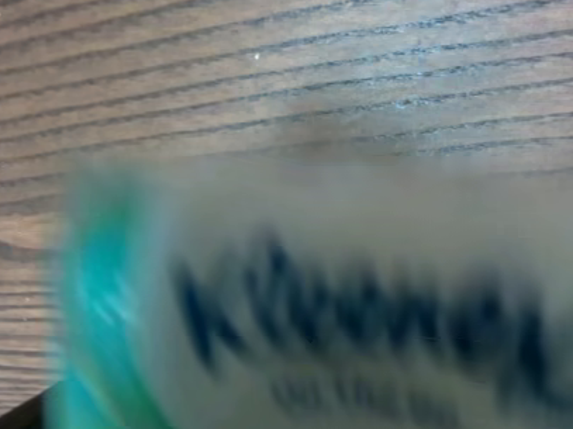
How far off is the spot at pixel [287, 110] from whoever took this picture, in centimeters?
about 14.0 cm
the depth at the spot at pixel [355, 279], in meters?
about 0.134 m
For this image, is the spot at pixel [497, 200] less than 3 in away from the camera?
no
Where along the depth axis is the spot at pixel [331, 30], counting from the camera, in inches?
about 5.4 in
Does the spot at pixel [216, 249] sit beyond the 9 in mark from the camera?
no
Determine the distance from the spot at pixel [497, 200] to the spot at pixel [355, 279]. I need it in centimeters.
about 4.9 cm
